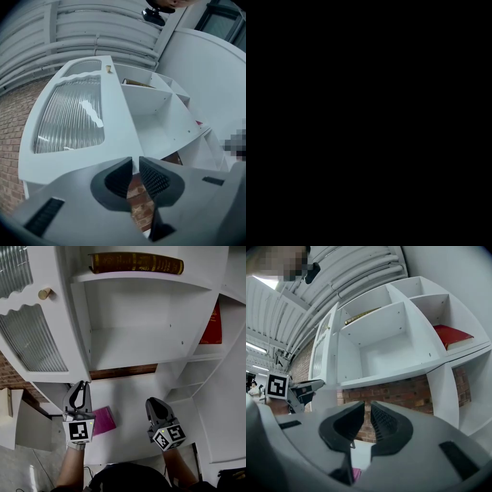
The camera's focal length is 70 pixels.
The range from the camera to the spot at 80,154 is 119 mm.
Along the camera's viewing axis, the spot at 109,163 is 89 mm out.
The 3D distance between the spot at 80,154 and the spot at 187,124 comes to 508 mm.
Of the two, the spot at 168,126 and the spot at 149,63, the one nearest the camera is the spot at 168,126.
The estimated depth of the spot at 187,124 from the camera is 334 mm.
The depth of the spot at 160,133 is 498 mm.
In the real scene, the spot at 168,126 and the spot at 109,163 are separated by 521 mm, point to point.
